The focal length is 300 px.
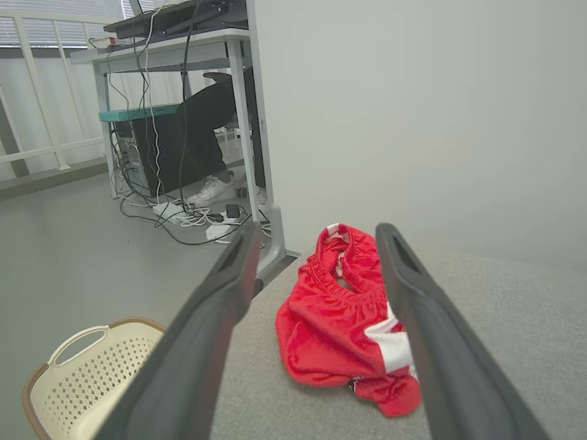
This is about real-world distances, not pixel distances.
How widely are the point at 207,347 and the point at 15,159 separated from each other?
3.33 metres

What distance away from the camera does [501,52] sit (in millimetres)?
518

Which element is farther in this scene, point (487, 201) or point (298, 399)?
point (487, 201)

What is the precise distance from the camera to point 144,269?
4.274 feet

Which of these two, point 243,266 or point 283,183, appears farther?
point 283,183

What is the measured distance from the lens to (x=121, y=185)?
2.14 metres

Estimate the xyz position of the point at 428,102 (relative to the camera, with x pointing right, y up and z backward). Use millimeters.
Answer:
(299, 261, -630)

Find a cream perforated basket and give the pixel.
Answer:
(89, 379)

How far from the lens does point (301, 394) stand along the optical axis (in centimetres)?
25.7

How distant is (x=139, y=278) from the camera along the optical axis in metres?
1.25

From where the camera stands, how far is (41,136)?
2582mm

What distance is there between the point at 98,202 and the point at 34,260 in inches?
27.87

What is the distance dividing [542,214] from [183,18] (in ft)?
4.20

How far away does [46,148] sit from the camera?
8.535 feet

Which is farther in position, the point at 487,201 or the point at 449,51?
the point at 487,201

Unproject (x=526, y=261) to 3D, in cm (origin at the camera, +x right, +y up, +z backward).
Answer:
(53.8, -9.7, -63.1)

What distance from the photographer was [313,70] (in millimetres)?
756

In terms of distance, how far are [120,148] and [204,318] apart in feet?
6.86
